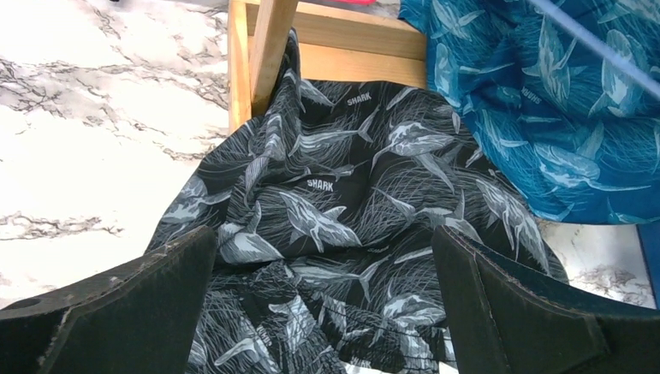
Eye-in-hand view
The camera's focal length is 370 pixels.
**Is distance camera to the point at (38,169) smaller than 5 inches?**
Nope.

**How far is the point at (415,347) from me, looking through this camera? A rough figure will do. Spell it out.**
Thirteen inches.

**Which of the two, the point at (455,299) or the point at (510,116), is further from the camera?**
The point at (510,116).

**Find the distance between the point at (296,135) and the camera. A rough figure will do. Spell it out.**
Fourteen inches.

